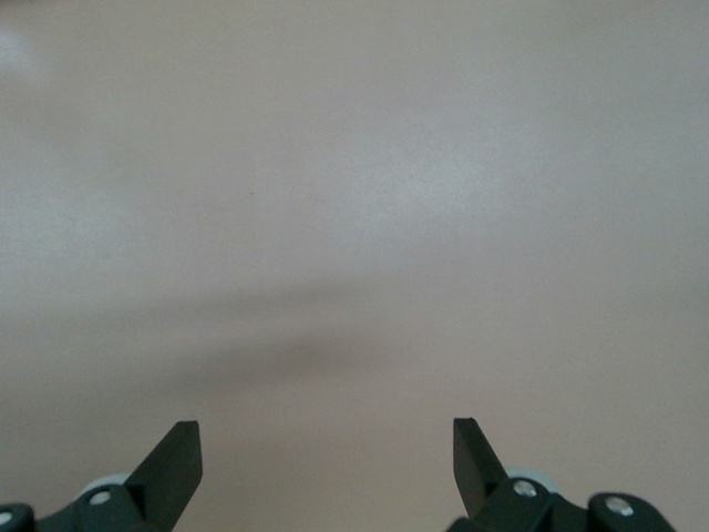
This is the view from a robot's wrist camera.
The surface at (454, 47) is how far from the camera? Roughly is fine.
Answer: 0.57 m
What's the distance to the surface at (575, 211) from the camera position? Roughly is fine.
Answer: 0.59 m
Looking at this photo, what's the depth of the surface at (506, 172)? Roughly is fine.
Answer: 0.58 m
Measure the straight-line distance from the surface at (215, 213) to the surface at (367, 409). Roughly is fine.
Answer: 0.35 m
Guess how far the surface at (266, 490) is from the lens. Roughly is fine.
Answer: 0.61 m
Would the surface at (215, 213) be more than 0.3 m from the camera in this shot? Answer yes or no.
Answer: Yes
